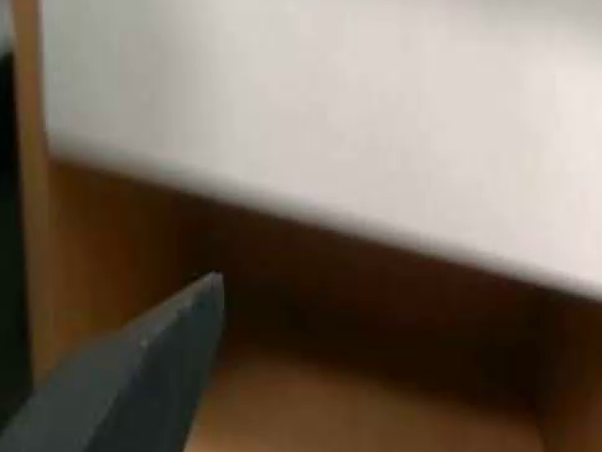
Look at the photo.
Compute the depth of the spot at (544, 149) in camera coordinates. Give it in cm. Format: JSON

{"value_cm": 29.6}

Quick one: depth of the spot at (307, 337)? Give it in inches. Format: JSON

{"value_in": 25.4}

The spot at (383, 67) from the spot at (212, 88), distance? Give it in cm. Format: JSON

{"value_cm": 8.6}

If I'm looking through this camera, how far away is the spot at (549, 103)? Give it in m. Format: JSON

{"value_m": 0.288}

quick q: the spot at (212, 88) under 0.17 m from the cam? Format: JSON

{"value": false}

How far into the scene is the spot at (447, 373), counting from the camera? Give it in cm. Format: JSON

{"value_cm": 62.8}

